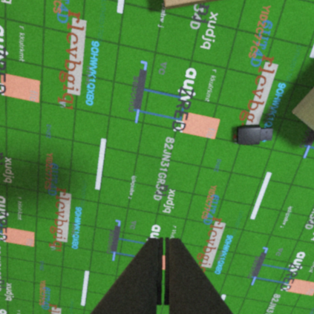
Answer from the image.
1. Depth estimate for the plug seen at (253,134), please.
roughly 27.1 cm
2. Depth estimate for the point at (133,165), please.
roughly 30.2 cm
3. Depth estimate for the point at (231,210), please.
roughly 31.4 cm
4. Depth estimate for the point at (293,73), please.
roughly 25.8 cm
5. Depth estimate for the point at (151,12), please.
roughly 24.9 cm
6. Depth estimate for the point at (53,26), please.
roughly 25.9 cm
